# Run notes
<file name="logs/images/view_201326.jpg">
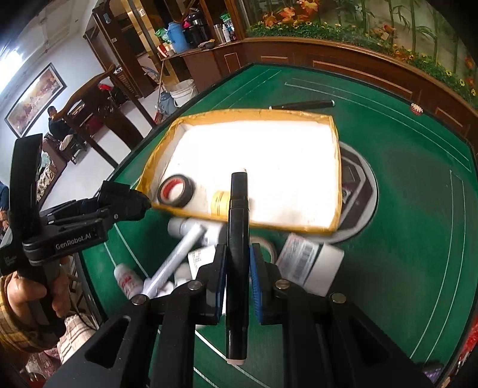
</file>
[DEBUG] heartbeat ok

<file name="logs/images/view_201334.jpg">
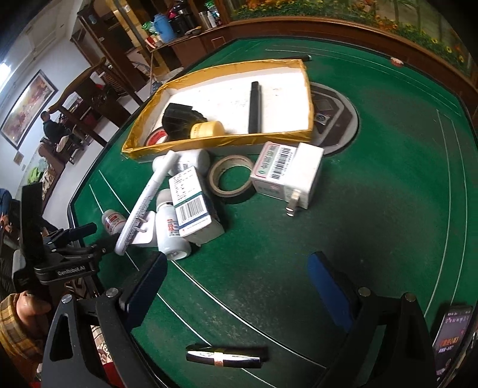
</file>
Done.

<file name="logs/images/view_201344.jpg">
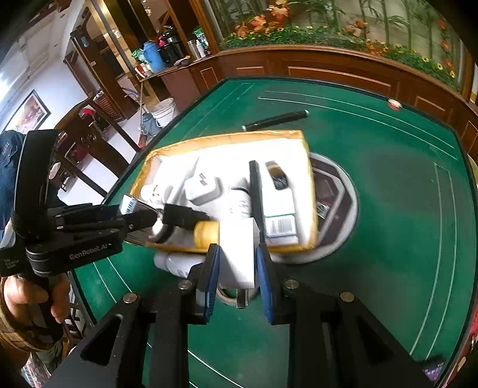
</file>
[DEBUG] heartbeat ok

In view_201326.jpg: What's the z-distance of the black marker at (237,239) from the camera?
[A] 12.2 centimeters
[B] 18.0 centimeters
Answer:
[A]
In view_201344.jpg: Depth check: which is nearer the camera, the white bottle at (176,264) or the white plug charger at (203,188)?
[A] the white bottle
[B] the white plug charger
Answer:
[A]
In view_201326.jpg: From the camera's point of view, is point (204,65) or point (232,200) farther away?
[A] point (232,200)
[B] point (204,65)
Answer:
[B]
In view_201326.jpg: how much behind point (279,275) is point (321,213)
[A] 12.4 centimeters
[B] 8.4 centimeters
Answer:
[A]
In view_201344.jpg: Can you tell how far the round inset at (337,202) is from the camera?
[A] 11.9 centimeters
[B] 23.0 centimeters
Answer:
[B]
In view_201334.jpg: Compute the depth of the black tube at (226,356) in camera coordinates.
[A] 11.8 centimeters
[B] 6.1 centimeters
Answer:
[A]
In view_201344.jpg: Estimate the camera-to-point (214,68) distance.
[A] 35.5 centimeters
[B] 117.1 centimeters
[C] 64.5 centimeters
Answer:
[B]
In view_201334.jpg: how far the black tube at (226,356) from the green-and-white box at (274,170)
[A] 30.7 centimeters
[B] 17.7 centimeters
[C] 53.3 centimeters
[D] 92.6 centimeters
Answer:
[B]
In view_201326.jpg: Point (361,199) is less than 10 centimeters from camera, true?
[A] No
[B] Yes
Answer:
[A]
